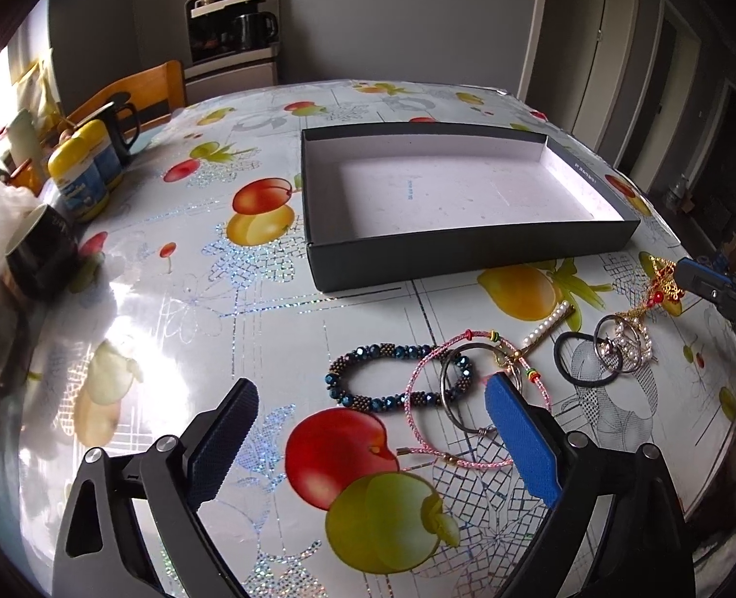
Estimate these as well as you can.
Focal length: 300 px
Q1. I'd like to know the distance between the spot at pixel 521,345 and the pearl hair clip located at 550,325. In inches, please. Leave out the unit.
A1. 1.1

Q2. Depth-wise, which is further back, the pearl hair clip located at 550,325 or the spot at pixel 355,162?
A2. spot at pixel 355,162

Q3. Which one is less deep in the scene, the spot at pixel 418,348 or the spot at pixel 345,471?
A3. spot at pixel 345,471

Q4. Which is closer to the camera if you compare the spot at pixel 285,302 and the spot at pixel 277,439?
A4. spot at pixel 277,439

